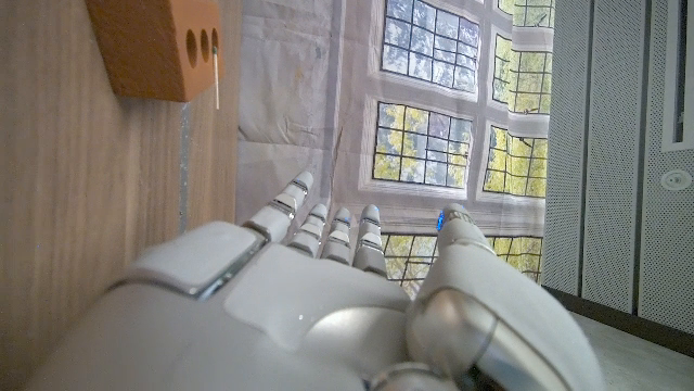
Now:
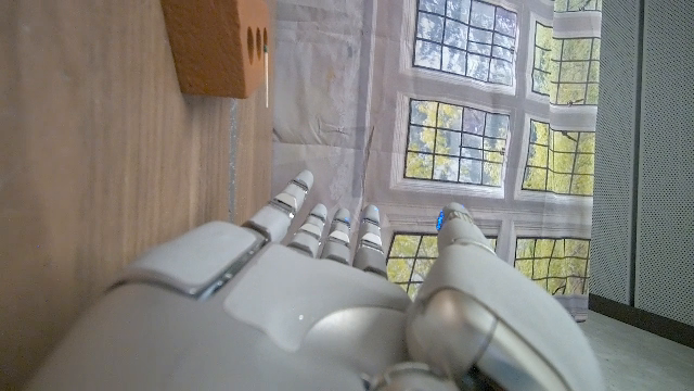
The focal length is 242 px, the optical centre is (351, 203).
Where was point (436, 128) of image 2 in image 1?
[403, 131]
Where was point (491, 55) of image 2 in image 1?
[456, 63]
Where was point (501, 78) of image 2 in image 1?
[465, 85]
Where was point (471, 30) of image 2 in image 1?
[436, 38]
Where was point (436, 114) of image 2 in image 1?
[403, 118]
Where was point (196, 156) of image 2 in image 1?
[135, 159]
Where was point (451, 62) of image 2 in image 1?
[418, 68]
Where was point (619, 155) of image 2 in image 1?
[571, 160]
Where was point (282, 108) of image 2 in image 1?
[248, 106]
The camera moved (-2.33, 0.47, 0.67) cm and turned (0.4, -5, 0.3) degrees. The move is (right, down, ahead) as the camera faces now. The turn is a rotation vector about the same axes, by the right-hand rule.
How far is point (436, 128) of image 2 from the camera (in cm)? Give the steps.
Match in image 1: (403, 131)
Lens distortion: small
Without the rotation = (403, 131) rotated by (-0.4, 5, -0.3) degrees = (425, 131)
Shift in x = 425 - 436 = -11 px
Pixels from centre = 425 - 351 = 74 px
Depth = (focal length · move right - pixels from centre · move ahead) / shift = (242 · (-2.33) - 74 · 0.67) / (-11) = (-563.86 - 49.58) / (-11) = -613.44 / (-11) = 55.8 cm
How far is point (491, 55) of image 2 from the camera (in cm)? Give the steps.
Match in image 1: (456, 63)
Lens distortion: small, but non-square pixels can throw off triangulation
Depth ≈ 57.9 cm
